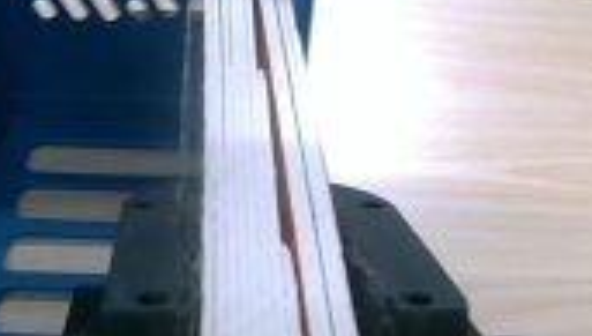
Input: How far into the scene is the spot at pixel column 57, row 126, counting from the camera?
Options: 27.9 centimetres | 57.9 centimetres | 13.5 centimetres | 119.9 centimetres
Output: 27.9 centimetres
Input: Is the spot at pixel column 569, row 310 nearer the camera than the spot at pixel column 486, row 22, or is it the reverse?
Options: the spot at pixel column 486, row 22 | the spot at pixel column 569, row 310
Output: the spot at pixel column 569, row 310
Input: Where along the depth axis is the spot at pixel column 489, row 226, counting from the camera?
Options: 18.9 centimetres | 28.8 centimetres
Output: 28.8 centimetres
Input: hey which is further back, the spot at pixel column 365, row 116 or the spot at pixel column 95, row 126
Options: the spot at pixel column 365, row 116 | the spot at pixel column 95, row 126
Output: the spot at pixel column 365, row 116
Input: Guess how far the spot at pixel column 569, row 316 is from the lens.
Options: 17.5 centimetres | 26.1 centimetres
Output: 26.1 centimetres
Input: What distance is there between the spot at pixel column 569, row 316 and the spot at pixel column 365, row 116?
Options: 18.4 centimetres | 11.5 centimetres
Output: 11.5 centimetres
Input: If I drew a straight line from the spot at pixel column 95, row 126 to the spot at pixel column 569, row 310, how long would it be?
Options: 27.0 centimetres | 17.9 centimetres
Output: 17.9 centimetres
